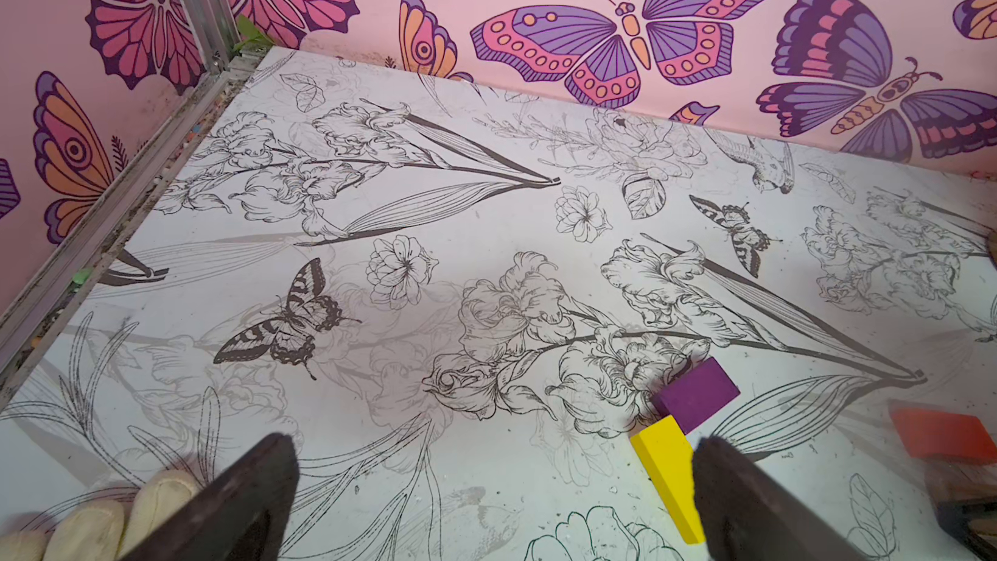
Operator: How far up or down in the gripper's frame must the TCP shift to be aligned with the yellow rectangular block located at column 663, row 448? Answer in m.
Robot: down 0.151
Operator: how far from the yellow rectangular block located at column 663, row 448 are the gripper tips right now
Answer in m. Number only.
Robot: 0.217
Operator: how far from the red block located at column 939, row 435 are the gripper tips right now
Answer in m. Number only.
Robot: 0.415
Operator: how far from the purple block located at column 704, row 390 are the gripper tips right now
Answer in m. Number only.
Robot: 0.254
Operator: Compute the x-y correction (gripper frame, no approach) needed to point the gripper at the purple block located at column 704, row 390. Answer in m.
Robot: right 0.149, then down 0.141
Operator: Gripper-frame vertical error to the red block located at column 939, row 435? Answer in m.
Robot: down 0.186
